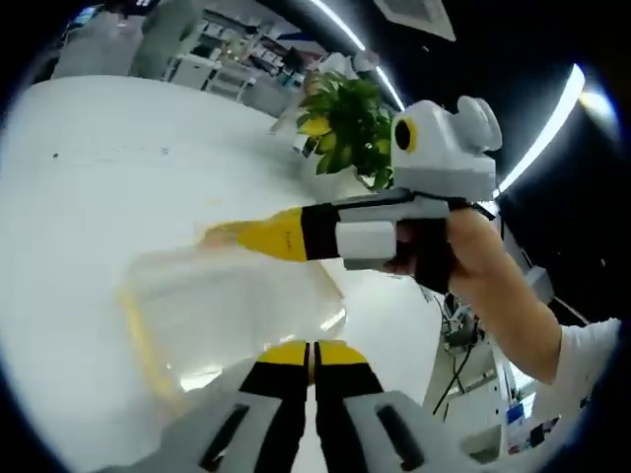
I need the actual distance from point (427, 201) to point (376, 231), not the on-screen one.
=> The distance is about 1.6 inches.
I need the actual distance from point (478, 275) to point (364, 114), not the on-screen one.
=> The distance is about 14.6 inches.
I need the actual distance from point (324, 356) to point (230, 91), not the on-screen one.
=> The distance is about 118.9 inches.
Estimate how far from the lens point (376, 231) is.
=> The depth is 3.9 inches.
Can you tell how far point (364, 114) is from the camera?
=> Roughly 13.8 inches from the viewpoint.
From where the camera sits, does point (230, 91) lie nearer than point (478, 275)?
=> No
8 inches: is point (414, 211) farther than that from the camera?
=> No
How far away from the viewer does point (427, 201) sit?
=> I'd say 4.1 inches.
